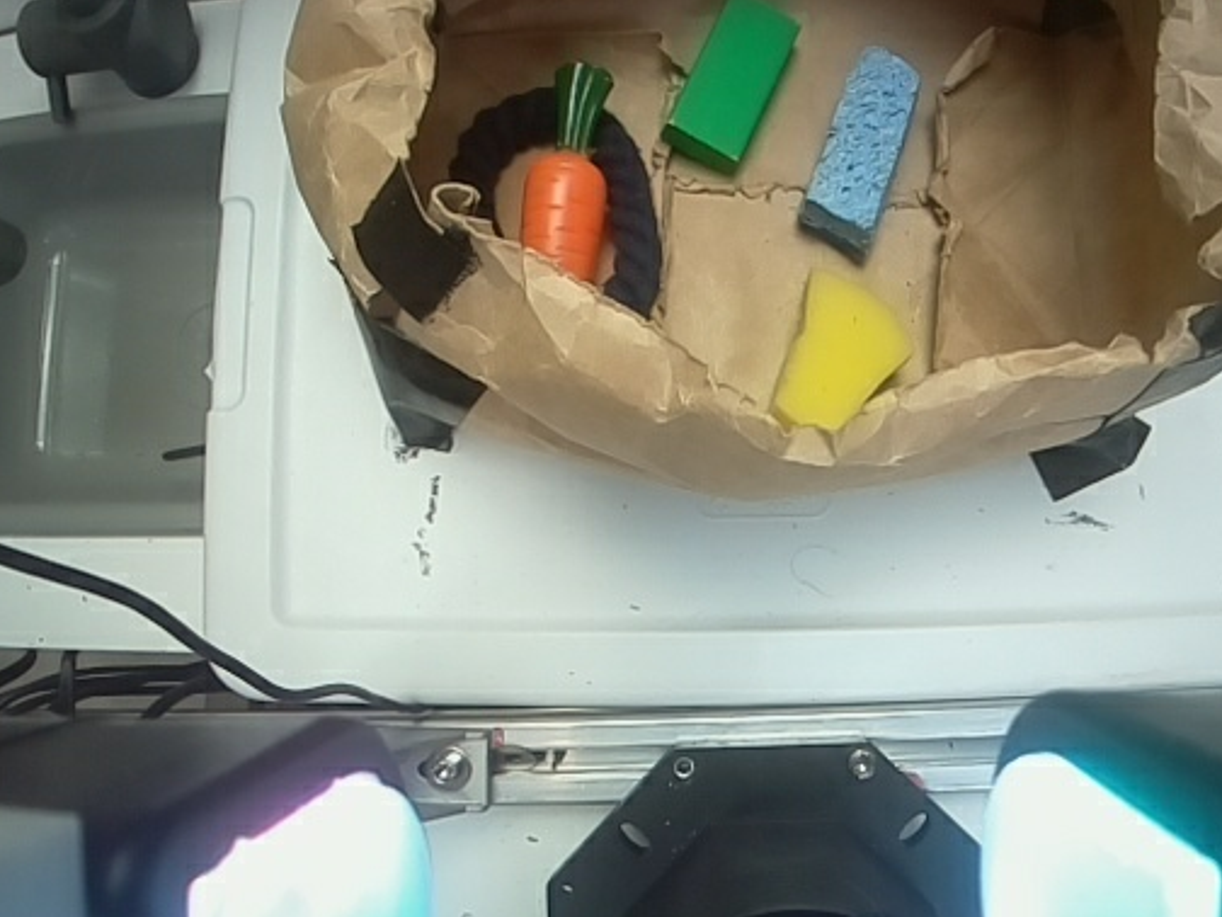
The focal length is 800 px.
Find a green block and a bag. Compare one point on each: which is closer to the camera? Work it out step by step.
Green block: at (735, 73), depth ≈ 28.3 cm
Bag: at (663, 416), depth ≈ 17.0 cm
Comparison: 17.0 < 28.3
Closer to the camera: bag
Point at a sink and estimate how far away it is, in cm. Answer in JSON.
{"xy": [81, 306], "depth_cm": 37.2}
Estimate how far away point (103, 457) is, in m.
0.359
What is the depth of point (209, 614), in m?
0.287
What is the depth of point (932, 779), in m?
0.276
